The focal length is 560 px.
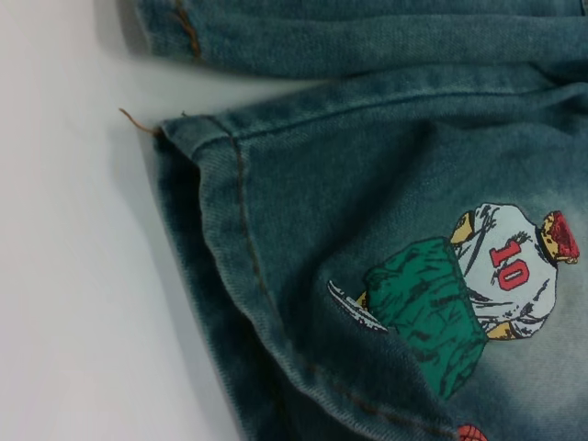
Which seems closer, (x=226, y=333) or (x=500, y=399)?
(x=226, y=333)

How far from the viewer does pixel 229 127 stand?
174 millimetres

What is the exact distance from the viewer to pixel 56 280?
15.1cm

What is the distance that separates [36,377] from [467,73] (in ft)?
0.664

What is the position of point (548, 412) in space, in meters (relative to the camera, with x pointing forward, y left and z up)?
(0.237, -0.110, -0.079)

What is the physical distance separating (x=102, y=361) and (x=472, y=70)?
0.192m

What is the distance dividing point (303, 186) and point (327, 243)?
0.072 ft

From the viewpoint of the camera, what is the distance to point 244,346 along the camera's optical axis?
0.175 meters

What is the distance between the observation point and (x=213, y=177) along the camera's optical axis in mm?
165

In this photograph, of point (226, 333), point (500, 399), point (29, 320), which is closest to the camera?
point (29, 320)

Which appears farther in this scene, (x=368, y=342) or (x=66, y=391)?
(x=368, y=342)

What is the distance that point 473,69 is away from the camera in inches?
9.73

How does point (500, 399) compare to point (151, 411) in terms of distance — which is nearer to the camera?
point (151, 411)

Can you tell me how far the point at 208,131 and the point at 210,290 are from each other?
0.159 feet

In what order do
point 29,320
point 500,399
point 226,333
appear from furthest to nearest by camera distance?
point 500,399 > point 226,333 > point 29,320

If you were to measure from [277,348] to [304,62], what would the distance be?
0.102 m

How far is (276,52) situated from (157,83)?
0.044 metres

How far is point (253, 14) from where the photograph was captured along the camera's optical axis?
7.77 inches

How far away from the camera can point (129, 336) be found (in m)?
0.158

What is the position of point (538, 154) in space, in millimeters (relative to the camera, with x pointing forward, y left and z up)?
(274, -122, 33)

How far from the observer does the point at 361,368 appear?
0.171 meters

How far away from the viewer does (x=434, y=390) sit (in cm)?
21.1

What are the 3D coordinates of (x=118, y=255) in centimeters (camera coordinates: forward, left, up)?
(16.1, 4.9, -0.9)
